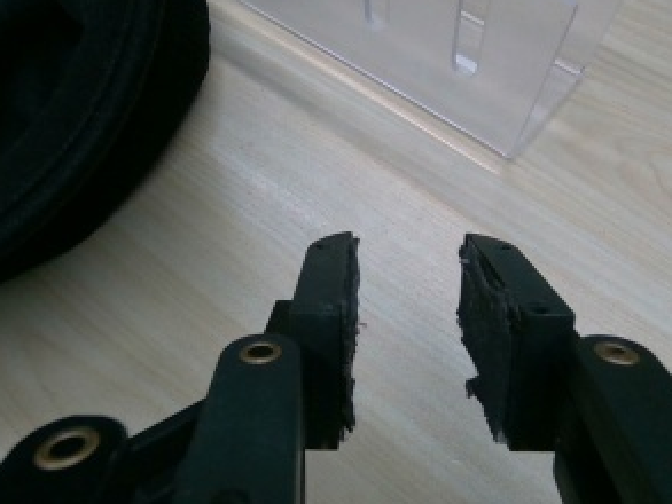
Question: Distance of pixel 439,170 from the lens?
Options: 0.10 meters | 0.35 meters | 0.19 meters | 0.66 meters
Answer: 0.19 meters

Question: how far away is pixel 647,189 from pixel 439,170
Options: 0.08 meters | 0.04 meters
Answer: 0.08 meters

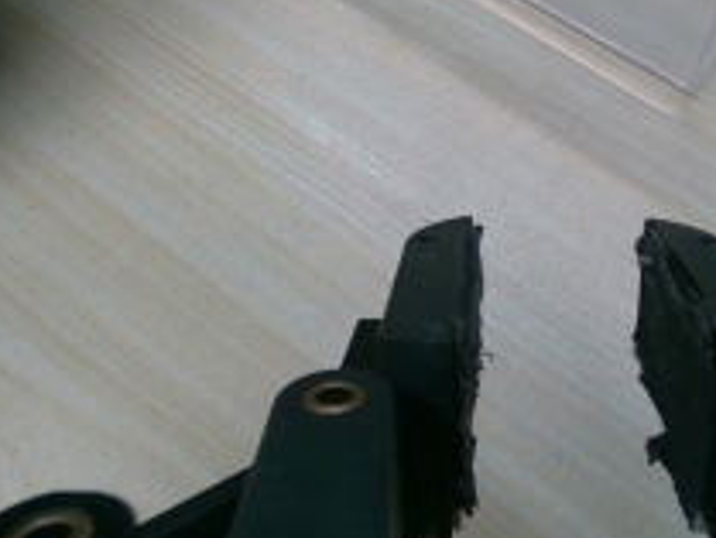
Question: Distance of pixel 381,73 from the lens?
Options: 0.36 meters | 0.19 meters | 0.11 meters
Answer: 0.19 meters

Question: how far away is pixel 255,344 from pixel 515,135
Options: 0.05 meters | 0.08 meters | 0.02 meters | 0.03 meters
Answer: 0.08 meters

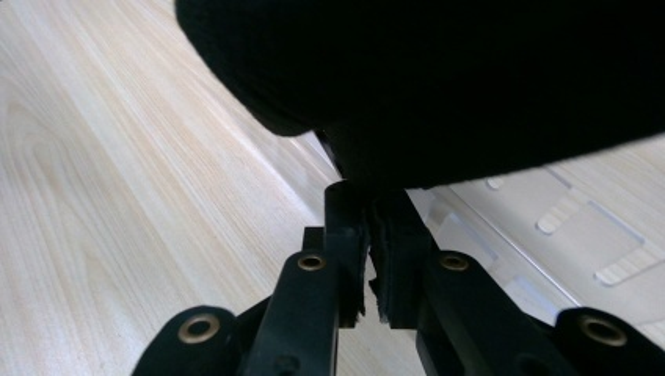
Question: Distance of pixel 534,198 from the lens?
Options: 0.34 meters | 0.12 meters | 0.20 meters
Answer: 0.20 meters

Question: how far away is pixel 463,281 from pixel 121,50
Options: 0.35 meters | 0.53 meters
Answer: 0.35 meters

